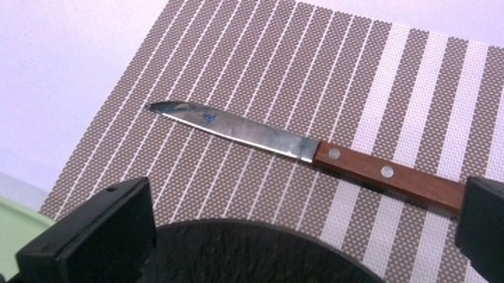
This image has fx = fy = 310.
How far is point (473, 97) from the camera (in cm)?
16.7
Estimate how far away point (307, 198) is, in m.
0.157
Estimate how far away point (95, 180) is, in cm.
17.2
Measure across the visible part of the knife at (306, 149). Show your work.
True size ≈ 1.3 cm
Opposite edges: (303, 160), (310, 137)
Size in pixels = √((310 − 303)² + (160 − 137)²) = 24 px
